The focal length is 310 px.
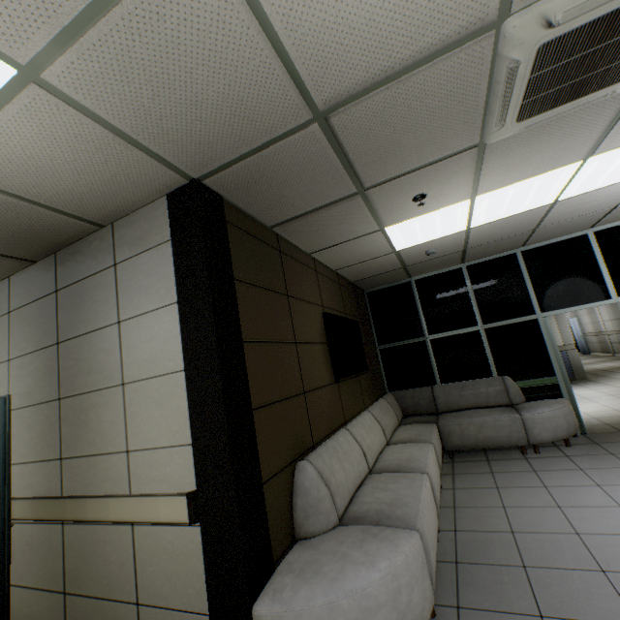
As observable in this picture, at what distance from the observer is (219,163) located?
2135mm

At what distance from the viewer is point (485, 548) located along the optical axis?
108 inches

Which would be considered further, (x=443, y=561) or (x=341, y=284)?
(x=341, y=284)

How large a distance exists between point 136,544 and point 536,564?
3038 millimetres

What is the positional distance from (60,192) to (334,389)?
3.17 m

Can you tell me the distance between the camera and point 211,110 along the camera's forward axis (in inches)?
67.8

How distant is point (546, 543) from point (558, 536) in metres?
0.17

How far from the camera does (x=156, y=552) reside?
207cm

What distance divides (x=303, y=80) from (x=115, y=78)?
2.99 feet

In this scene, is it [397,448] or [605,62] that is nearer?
[605,62]

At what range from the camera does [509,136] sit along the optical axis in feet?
7.74

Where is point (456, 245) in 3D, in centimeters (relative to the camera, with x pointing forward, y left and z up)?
(487, -231, 101)

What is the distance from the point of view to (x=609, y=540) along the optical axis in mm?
2572

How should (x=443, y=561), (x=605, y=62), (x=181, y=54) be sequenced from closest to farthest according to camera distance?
(x=181, y=54) < (x=605, y=62) < (x=443, y=561)

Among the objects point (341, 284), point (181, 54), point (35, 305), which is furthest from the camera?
point (341, 284)

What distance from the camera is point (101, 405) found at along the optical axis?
2.44 metres

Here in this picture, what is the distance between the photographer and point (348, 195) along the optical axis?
2.87 m

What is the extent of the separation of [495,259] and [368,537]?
18.0 feet

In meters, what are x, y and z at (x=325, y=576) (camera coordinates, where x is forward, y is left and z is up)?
(1.81, -0.09, -1.55)

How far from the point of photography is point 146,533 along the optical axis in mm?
2119

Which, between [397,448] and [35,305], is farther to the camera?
[397,448]

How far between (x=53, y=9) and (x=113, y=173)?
0.97 metres

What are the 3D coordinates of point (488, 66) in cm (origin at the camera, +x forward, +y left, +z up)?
(176, -102, 139)
